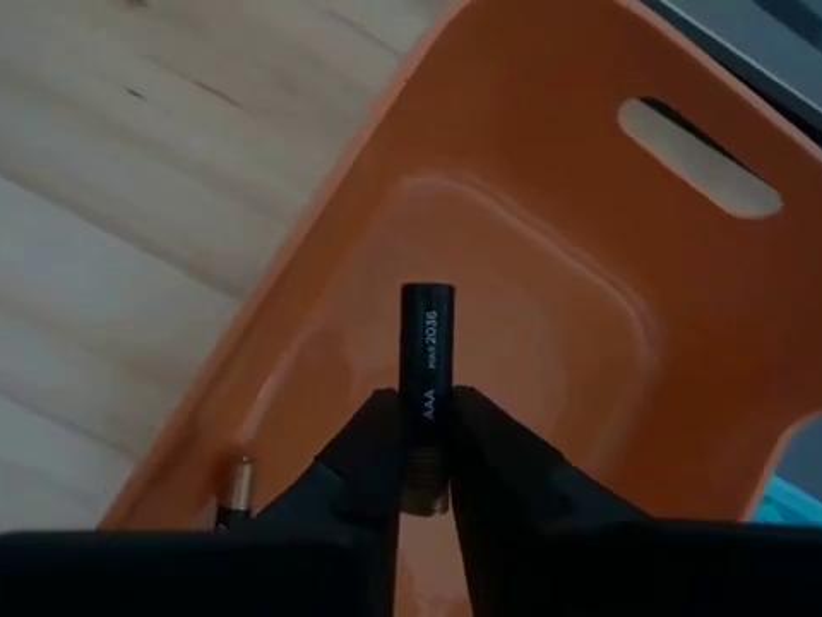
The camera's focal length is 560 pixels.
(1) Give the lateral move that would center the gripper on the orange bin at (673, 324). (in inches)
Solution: My estimate is 3.8 in right.
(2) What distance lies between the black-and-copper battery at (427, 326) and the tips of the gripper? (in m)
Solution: The fingertips are 0.018 m from the black-and-copper battery at (427, 326).
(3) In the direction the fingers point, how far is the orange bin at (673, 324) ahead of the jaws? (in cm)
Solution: Roughly 7.8 cm ahead of the tips.
